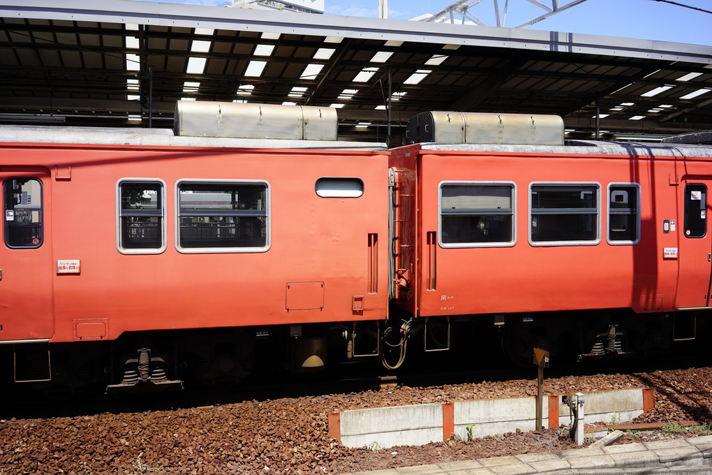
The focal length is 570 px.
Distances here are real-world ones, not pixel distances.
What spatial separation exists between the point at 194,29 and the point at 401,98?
21.0ft

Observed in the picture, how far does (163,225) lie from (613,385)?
6467 mm

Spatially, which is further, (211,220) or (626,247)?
(626,247)

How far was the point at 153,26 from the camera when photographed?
10.1m

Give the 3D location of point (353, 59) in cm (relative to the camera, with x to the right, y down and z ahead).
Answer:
(-5, -371, 1183)

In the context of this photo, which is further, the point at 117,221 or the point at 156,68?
the point at 156,68

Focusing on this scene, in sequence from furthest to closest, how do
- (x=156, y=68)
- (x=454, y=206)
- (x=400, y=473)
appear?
(x=156, y=68) → (x=454, y=206) → (x=400, y=473)

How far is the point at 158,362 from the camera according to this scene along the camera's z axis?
7.12 metres

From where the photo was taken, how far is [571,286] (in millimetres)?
8062

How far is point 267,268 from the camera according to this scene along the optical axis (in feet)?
22.9

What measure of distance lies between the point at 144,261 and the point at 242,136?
1960mm

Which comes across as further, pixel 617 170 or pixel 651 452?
pixel 617 170

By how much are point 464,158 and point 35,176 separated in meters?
5.23

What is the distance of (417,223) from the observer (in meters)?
7.49

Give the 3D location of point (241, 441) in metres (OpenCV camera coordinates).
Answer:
(-1.21, 2.14, 5.95)

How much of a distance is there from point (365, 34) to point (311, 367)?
6.22m

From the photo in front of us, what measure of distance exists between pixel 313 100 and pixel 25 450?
10.9 metres

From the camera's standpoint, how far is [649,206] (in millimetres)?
8367

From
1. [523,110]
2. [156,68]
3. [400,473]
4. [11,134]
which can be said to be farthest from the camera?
[523,110]

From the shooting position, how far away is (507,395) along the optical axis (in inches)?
293

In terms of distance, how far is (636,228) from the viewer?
833cm

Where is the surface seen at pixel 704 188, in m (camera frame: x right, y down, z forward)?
(5.36, -0.76, 8.71)

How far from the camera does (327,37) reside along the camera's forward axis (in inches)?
421
